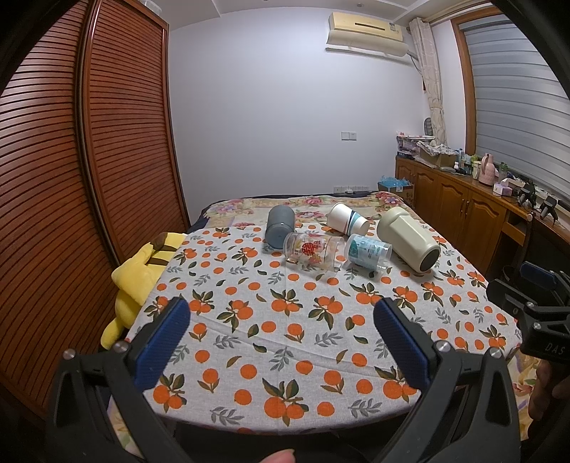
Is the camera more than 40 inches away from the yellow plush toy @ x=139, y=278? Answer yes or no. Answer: no
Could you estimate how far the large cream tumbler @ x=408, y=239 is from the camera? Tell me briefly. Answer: Roughly 14.9 inches.
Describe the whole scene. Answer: Several cup-like containers lie on a surface covered with an orange-print cloth in a room with pale walls. Brown slatted doors and a yellow plush toy are on the left, and a cluttered wooden counter stands by a window on the right. An air conditioner is mounted high on the back wall.
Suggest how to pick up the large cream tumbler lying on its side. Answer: Grasp gently around its middle.
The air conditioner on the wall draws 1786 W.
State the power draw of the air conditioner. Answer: 1786 W
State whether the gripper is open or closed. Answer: The gripper is open.
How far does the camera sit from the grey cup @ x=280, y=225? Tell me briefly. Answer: Its depth is about 18.0 inches.
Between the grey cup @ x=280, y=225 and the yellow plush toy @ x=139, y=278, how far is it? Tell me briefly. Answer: About 16.7 inches.
